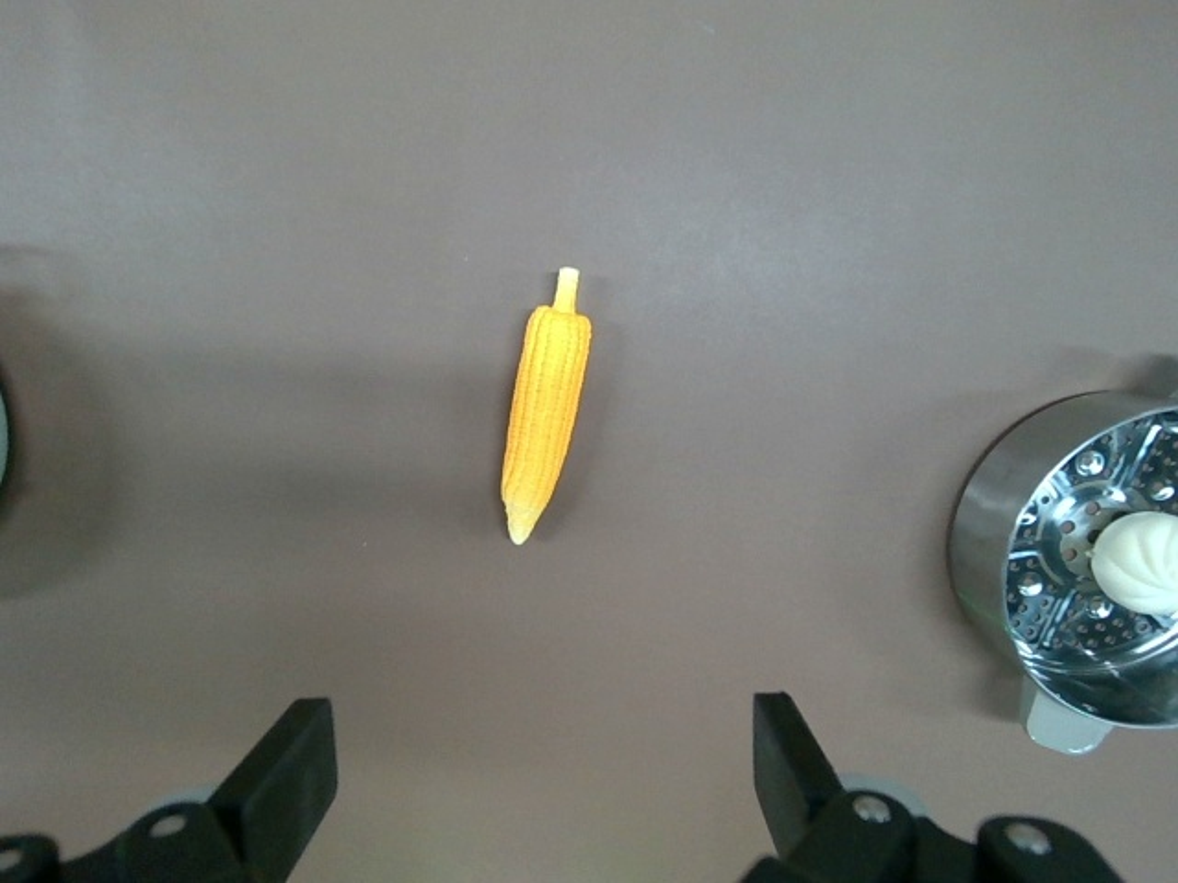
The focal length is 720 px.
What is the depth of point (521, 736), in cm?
61.0
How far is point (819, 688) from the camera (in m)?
0.599
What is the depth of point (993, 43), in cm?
50.2
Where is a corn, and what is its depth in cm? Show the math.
Pixel: (545, 407)
Edge pixels: (517, 543), (571, 269)
Apparent span = √((571 − 517)² + (543 − 269)²) = 279 px
True span ≈ 21.1 cm
Depth = focal length × true span ÷ apparent span = 720 × 21.1 ÷ 279 = 54.5 cm
